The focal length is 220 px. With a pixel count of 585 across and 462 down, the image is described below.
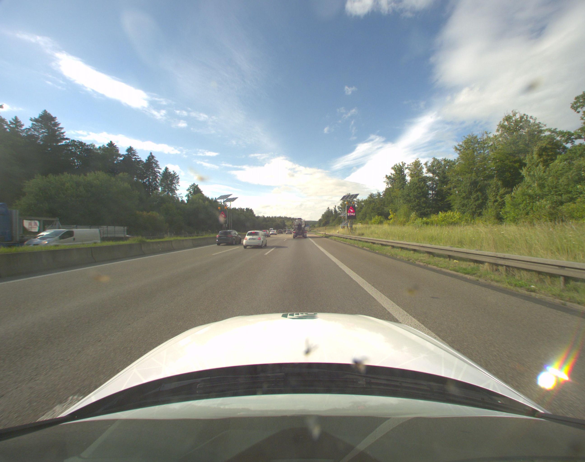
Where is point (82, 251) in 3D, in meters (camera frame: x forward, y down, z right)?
(10.70, 1.03, -10.48)

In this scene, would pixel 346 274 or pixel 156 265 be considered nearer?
pixel 346 274

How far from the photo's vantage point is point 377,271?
773 cm

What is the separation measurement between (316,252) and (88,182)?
41.0m

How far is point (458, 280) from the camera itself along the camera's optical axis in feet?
20.1

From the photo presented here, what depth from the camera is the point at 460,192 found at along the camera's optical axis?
50642 mm

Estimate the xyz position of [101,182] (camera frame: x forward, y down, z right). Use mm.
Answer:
(37472, -7910, -33357)

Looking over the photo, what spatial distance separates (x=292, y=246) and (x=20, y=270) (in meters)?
15.4

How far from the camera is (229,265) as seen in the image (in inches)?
378

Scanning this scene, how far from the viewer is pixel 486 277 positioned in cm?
628

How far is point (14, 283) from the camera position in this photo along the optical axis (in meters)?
6.75

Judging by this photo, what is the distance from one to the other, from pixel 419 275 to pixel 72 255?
14781 mm

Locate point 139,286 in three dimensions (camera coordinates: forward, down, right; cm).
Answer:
(613, 158, -440)

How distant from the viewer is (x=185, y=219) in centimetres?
6805

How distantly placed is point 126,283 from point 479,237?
17057 millimetres

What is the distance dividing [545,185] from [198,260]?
5296 cm

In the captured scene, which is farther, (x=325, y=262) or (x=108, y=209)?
(x=108, y=209)

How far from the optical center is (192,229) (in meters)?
66.8

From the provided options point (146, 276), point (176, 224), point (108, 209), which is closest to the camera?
point (146, 276)

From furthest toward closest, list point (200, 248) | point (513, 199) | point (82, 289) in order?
point (513, 199) → point (200, 248) → point (82, 289)

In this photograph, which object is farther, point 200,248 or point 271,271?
point 200,248

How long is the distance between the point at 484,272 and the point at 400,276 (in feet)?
7.93

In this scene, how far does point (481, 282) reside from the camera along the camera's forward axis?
6.08 metres
